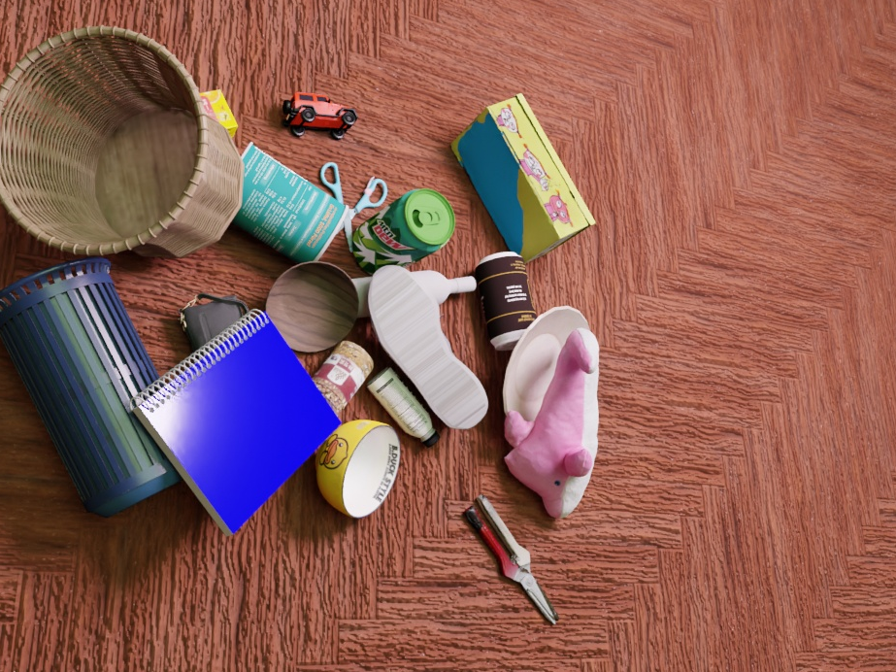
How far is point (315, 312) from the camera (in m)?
1.111
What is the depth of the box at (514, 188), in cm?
130.8
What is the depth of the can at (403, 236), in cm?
116.9
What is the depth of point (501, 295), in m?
1.229
